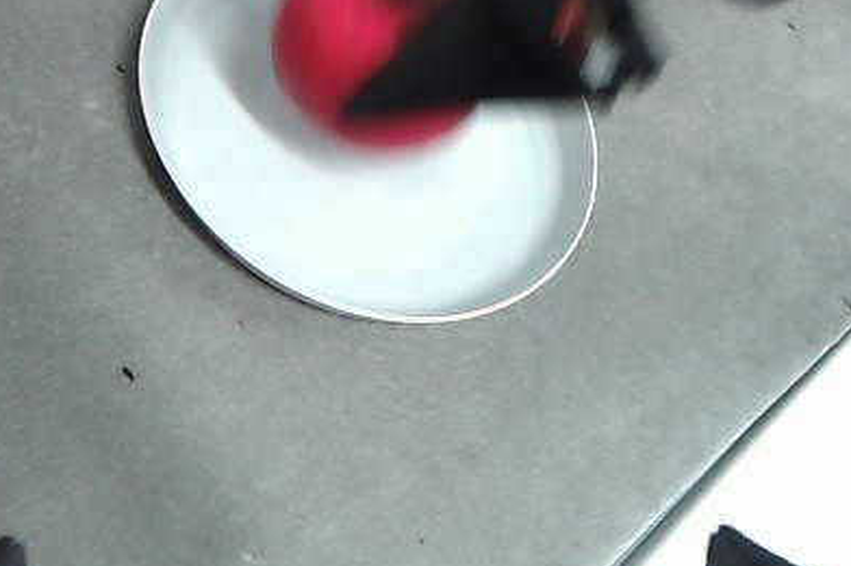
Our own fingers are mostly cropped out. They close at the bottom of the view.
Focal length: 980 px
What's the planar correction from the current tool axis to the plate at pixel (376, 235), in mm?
To line the gripper up with the plate at pixel (376, 235) in its own frame, it should move 1 millimetre right and 30 millimetres down.
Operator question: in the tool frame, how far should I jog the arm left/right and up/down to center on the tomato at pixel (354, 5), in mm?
It's 6 millimetres left and 55 millimetres up in the gripper's frame.
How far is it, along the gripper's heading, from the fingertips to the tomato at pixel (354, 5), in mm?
That'd be 234 millimetres.
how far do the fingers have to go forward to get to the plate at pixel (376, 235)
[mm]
Roughly 260 millimetres ahead of the tips.
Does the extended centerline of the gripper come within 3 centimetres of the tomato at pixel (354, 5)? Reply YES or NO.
NO
